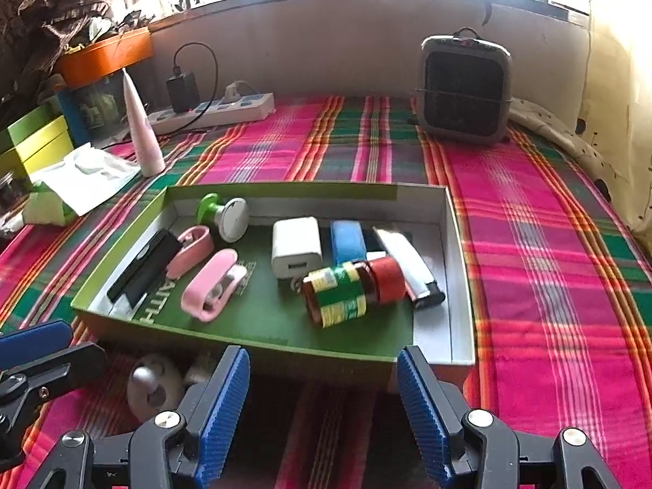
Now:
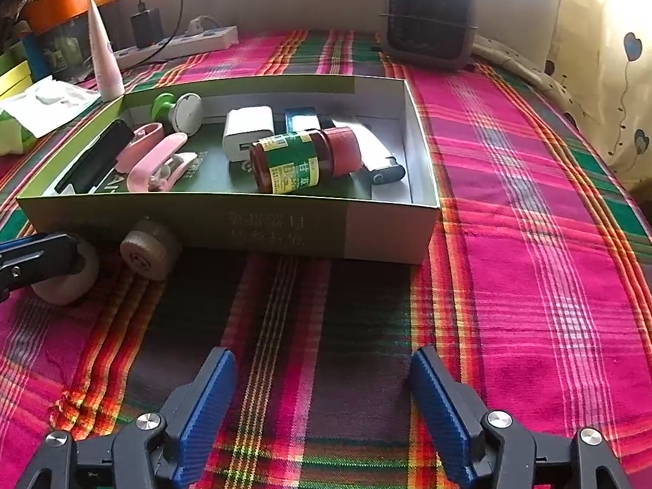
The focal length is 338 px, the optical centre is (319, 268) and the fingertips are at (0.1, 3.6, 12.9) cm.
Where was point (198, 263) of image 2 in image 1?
[255, 391]
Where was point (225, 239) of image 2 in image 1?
[280, 372]
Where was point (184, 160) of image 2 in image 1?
[234, 277]
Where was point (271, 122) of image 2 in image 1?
[318, 237]
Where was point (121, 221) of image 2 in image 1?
[180, 346]
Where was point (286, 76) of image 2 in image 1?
[329, 180]
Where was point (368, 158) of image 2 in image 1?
[411, 284]
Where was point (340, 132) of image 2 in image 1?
[384, 264]
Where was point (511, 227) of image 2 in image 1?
[540, 346]
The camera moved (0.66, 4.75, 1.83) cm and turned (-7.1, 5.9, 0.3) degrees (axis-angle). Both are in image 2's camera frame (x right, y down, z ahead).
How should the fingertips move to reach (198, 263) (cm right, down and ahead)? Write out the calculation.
Match in image 1: (255, 391)
Lens distortion: too large to triangulate
Estimated depth ≈ 15.5 cm
Right of the camera ≈ -5.8 cm
Down from the camera ≈ -0.3 cm
Offset = (right, down, depth) − fingertips = (-5.8, -0.3, 15.5) − (0.1, 3.6, 12.9) = (-5.9, -3.9, 2.6) cm
Between the fingers? no
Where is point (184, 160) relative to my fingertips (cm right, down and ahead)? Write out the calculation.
Match in image 1: (234, 277)
Lens distortion: too large to triangulate
Estimated depth ≈ 19.0 cm
Right of the camera ≈ -8.4 cm
Down from the camera ≈ -6.7 cm
Offset = (right, down, depth) − fingertips = (-8.4, -6.7, 19.0) − (0.1, 3.6, 12.9) = (-8.5, -10.3, 6.1) cm
Between the fingers? no
